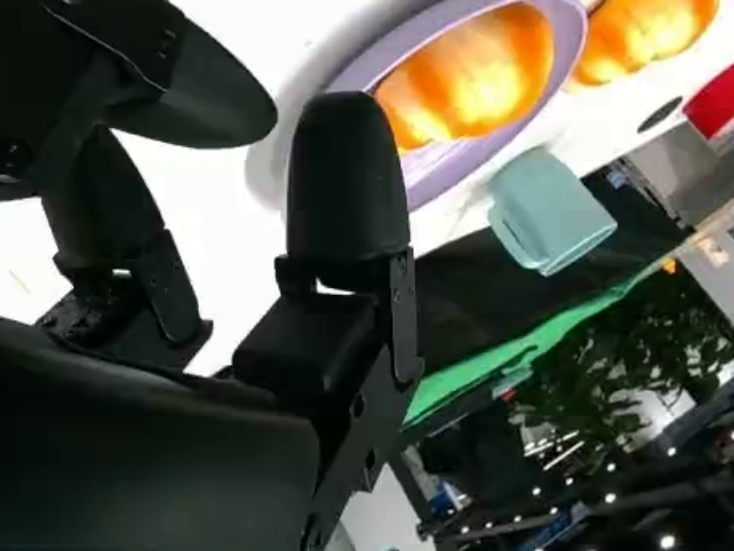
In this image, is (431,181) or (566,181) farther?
(566,181)

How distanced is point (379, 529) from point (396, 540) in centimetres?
6.1

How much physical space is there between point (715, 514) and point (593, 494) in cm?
75.5

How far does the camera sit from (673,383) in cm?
380.8

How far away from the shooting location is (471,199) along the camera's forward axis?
1.931 ft

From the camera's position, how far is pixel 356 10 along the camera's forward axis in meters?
0.259

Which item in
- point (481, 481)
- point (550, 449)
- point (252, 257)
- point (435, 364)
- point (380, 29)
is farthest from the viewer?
point (550, 449)

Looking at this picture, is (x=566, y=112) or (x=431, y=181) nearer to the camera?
(x=431, y=181)

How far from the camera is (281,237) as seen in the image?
422 mm

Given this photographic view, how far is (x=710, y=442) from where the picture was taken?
13.885ft

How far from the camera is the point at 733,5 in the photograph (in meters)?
0.521

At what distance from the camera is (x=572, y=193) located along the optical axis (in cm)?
54.3

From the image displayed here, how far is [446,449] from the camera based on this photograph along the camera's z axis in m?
3.647

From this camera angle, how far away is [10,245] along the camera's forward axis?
0.269m

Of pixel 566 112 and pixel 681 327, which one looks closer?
pixel 566 112

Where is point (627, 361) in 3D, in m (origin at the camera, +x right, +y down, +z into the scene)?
(1.574, 0.521, 3.896)

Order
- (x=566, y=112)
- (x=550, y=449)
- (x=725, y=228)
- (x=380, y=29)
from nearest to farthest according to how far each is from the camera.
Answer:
1. (x=380, y=29)
2. (x=566, y=112)
3. (x=725, y=228)
4. (x=550, y=449)

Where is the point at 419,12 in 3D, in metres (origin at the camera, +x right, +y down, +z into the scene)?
(0.023, -0.120, 0.285)

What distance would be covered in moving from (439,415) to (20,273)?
1251 millimetres

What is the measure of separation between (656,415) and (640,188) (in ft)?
10.392

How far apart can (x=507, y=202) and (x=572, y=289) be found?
616mm

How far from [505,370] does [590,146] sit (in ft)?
2.966

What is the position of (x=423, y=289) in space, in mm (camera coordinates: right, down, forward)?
(92, 22, 1035)
